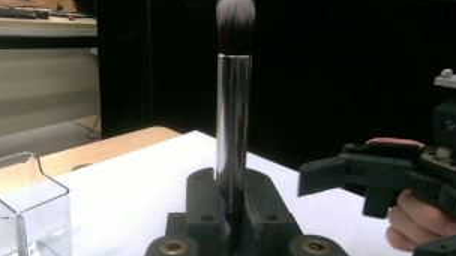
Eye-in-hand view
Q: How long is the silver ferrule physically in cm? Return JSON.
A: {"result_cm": 4.1}
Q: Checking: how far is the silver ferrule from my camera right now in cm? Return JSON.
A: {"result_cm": 8.0}
